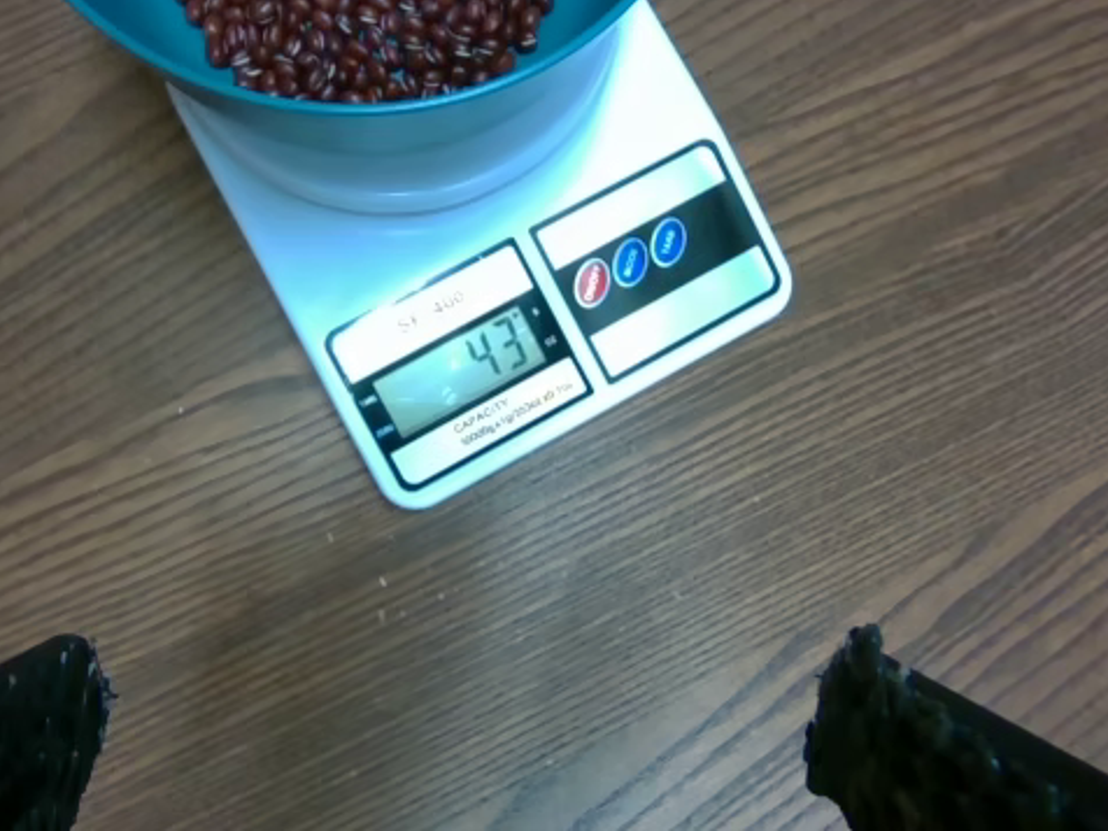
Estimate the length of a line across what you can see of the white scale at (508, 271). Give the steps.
Real size: about 14.9 cm
Opposite edges: (285, 308), (696, 89)
Size in pixels = sqrt((696 - 285)^2 + (308 - 89)^2) = 466 px
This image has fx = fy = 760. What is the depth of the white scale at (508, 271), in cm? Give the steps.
Depth = focal length * real size / size in pixels = 760 * 14.9 / 466 = 24.3 cm
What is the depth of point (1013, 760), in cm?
6.5
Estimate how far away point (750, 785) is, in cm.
24.9
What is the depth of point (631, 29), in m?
0.244
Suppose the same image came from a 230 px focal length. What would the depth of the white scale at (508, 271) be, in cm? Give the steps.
Depth = focal length * real size / size in pixels = 230 * 14.9 / 466 = 7.4 cm
